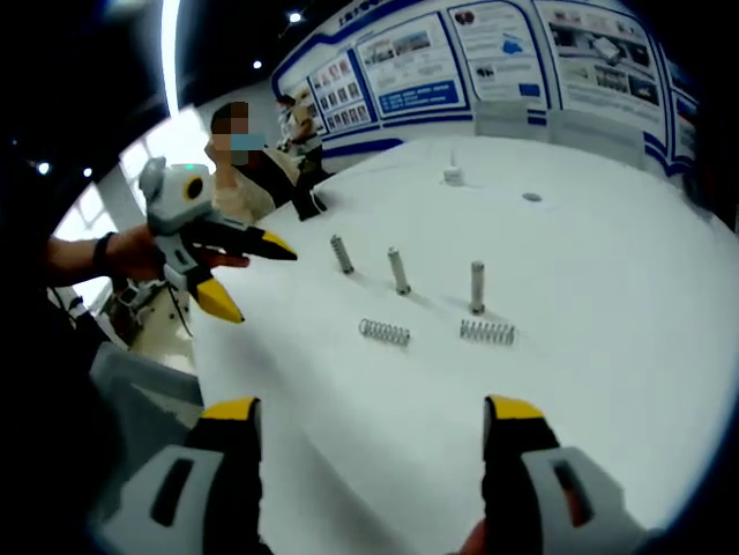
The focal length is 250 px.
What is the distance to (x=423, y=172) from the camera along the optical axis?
578 millimetres

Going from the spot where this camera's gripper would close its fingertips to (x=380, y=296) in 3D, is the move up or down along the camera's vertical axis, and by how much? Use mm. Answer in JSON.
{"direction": "up", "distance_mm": 50}

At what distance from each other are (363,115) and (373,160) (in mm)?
2324

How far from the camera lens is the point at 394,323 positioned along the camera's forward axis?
0.249 meters

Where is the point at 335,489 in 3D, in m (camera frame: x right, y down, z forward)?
(-0.029, 0.157, 0.137)

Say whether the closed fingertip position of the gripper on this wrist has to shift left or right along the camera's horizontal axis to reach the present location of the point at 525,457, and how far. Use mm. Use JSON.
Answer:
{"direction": "right", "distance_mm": 46}

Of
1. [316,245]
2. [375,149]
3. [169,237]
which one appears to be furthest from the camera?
[375,149]

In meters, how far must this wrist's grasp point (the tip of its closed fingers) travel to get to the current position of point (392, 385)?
0.077

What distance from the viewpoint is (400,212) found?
1.430ft

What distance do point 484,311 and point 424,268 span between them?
100mm

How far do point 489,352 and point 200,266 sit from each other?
27.0cm

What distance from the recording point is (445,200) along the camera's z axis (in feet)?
1.392

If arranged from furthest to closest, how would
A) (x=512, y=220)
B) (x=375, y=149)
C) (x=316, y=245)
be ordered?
(x=375, y=149) > (x=316, y=245) > (x=512, y=220)

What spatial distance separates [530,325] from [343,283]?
233mm

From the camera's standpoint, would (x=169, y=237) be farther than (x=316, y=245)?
No

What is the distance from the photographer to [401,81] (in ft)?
5.941

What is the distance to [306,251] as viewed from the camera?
428 mm

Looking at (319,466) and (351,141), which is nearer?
(319,466)

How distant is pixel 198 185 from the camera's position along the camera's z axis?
18.0 cm

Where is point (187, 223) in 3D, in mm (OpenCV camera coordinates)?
(-199, -67, 197)

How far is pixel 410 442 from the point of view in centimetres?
15.6

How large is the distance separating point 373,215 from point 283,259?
9.68 inches

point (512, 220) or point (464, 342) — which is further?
point (512, 220)

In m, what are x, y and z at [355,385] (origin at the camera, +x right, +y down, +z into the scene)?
(-0.017, 0.090, 0.207)

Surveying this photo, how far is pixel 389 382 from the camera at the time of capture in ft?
0.658

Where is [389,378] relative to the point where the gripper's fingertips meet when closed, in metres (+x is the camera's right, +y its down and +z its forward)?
(0.010, 0.020, 0.078)

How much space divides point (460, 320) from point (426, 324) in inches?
1.33
